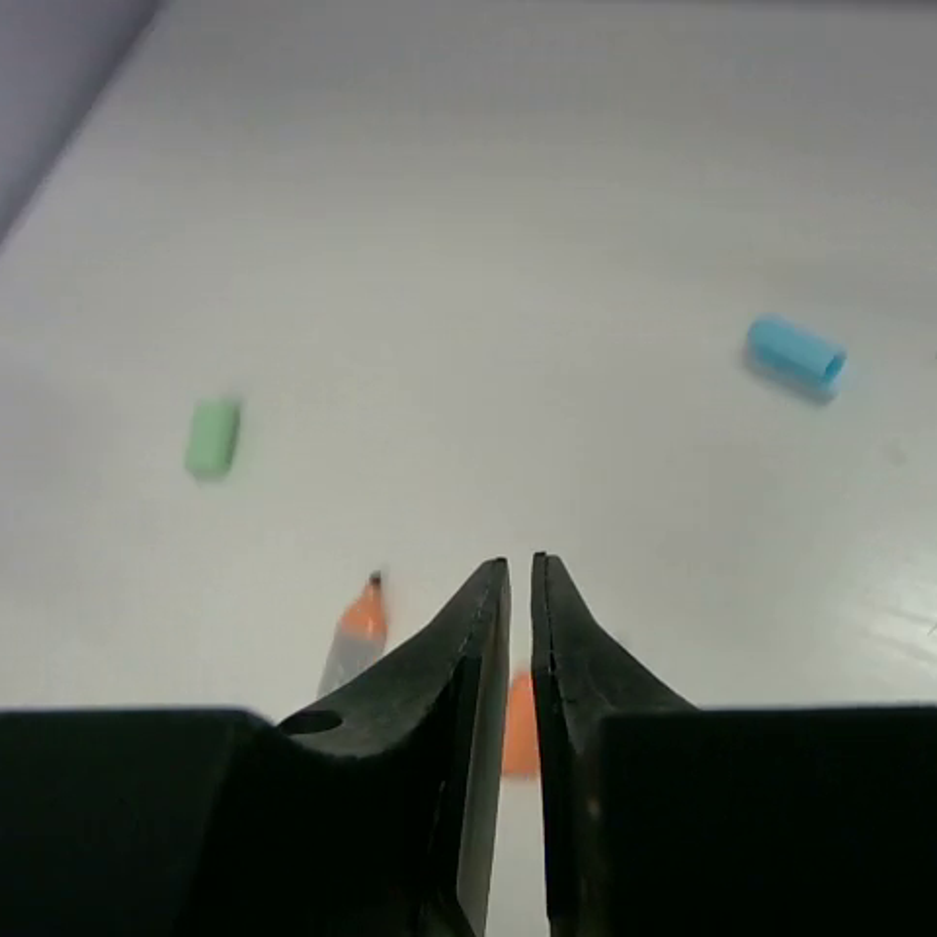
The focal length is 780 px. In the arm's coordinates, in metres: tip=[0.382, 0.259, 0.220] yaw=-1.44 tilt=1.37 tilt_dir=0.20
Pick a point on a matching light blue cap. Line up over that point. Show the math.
Matching light blue cap: at (789, 350)
Spot straight below the gripper: (682, 729)
Offset right in the image ≈ 0.064 m
Offset up in the image ≈ 0.149 m
Image right, in the arm's axes = (cos(yaw), sin(yaw)) = (cos(-1.44), sin(-1.44)) = (0.130, -0.991)
Image up, in the arm's axes = (-sin(yaw), cos(yaw)) = (0.991, 0.130)
Move = offset right * image right + offset up * image up = 0.064 * (0.130, -0.991) + 0.149 * (0.991, 0.130) = (0.156, -0.044) m
Target = tip + move = (0.382, 0.259) + (0.156, -0.044) = (0.538, 0.215) m
Distance to move = sqrt(0.156^2 + (-0.044)^2) = 0.162 m
Lined up before the move (within 0.02 m)? 0.162 >= 0.02, so no
